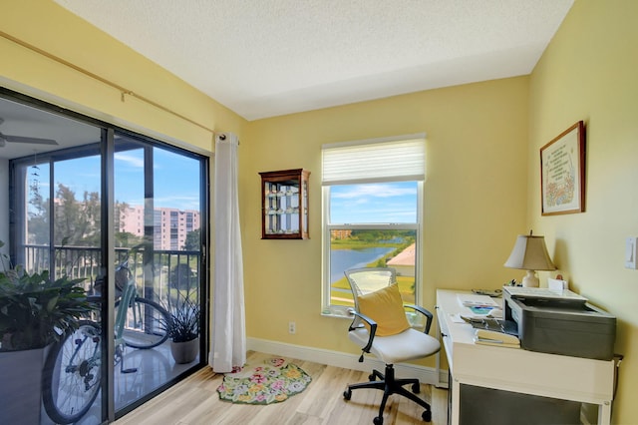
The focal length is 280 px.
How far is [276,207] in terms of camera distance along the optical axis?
2.92 meters

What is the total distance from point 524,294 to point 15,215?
2721 mm

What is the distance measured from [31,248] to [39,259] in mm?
75

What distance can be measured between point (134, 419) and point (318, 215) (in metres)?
2.10

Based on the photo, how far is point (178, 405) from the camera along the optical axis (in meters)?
2.09

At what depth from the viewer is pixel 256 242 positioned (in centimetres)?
306

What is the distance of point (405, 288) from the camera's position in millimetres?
2537

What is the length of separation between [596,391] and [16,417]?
9.43ft

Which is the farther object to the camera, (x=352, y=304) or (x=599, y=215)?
(x=352, y=304)

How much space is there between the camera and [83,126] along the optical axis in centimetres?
176

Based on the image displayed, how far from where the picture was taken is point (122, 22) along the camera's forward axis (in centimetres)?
165

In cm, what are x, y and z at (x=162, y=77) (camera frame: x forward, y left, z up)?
(213, 121, 104)

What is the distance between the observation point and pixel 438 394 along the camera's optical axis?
2.21m

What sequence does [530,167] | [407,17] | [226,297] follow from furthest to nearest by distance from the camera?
[226,297] → [530,167] → [407,17]

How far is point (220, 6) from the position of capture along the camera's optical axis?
5.05 ft

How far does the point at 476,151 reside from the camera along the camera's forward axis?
2309 millimetres

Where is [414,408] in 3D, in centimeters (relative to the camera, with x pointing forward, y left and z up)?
(205, -71, -146)

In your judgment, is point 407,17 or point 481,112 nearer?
point 407,17

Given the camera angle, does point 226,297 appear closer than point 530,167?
No

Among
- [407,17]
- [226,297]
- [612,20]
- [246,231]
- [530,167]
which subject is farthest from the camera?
[246,231]

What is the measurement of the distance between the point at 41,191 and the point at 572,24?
10.3 feet

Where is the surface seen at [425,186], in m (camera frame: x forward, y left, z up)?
(2.44, -0.94, 0.23)

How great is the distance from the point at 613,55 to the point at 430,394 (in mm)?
2400
